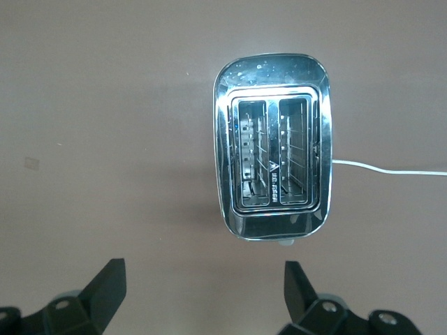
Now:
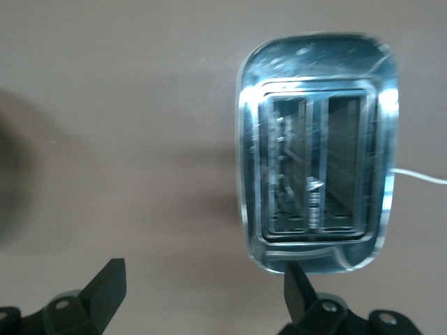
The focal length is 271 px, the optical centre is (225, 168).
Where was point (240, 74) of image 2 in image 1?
[215, 84]
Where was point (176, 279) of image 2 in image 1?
[168, 264]
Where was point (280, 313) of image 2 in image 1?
[260, 292]
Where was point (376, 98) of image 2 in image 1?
[315, 100]
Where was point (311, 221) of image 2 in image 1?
[273, 196]
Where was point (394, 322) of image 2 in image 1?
on the gripper
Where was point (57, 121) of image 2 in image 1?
[63, 126]
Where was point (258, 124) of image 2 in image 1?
[229, 121]
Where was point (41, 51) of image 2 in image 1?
[50, 67]
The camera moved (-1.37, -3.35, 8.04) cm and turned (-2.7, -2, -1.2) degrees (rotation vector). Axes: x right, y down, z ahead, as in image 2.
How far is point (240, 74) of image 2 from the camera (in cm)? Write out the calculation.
Match in image 1: (215, 84)
Lens distortion: small
Without the rotation = (215, 84) rotated by (2.7, 2, 1.2) degrees = (226, 70)
Shift in x = 226 - 240 = -14 px
Pixels from centre = 226 - 225 = 1 px
Depth = (focal length · move right - pixels from centre · move ahead) / shift = (271 · (-1.37) - 1 · 8.04) / (-14) = (-371.27 - 8.04) / (-14) = -379.31 / (-14) = 27.1 cm
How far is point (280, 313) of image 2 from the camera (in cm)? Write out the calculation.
Match in image 1: (260, 292)
Lens distortion: small
Without the rotation = (260, 292) rotated by (2.7, 2, 1.2) degrees = (266, 278)
Shift in y = 278 - 313 = -35 px
Pixels from centre = 278 - 168 = 110 px
Depth = (focal length · move down - pixels from centre · move ahead) / shift = (271 · (-3.35) - 110 · 8.04) / (-35) = (-907.85 - 884.4) / (-35) = -1792.25 / (-35) = 51.2 cm
